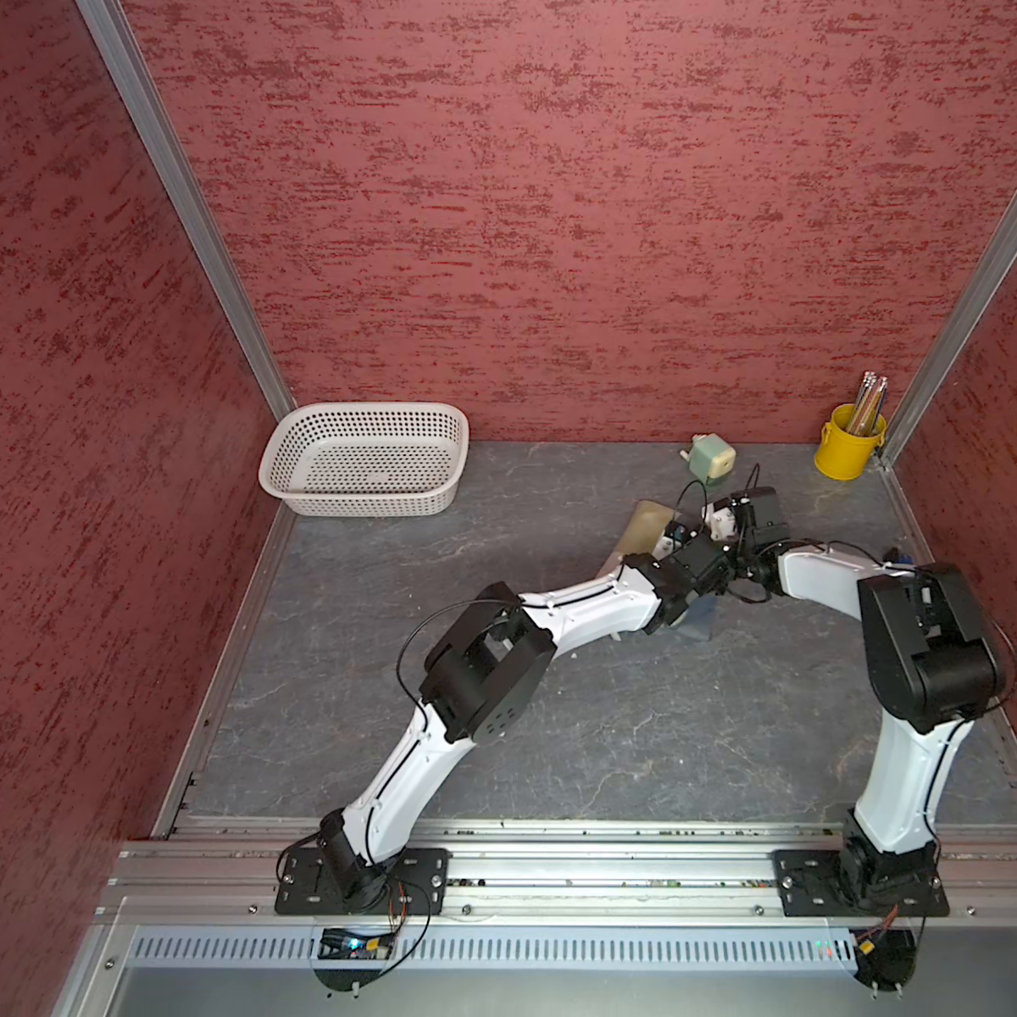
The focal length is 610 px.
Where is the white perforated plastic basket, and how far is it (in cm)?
(397, 456), 121.1 cm
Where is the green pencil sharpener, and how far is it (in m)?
(709, 458), 1.126 m
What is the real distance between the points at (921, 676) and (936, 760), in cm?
11.0
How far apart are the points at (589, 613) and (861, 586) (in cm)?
25.7
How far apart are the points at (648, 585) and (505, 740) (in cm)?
34.9
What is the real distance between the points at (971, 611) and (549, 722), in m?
0.56
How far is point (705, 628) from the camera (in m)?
0.98
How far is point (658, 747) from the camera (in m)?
0.87
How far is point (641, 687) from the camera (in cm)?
92.1
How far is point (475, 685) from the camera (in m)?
0.57
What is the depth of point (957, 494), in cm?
106.8
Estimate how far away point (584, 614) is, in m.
0.62
